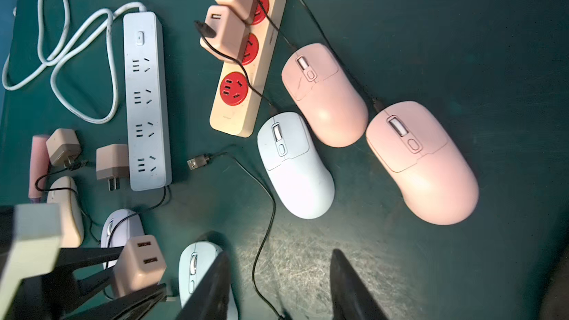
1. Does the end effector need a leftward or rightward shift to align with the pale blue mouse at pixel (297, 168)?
Right.
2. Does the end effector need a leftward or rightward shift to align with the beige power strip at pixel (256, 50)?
Left.
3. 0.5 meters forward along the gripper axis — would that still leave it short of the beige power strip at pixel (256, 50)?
No.
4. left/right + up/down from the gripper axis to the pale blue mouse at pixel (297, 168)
0.7 inches right, 1.6 inches down.
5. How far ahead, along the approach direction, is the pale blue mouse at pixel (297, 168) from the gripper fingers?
Approx. 5.2 inches.
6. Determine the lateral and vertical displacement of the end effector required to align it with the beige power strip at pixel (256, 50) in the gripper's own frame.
1.1 inches left, 2.1 inches up.
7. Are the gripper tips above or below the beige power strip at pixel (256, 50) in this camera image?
Below.
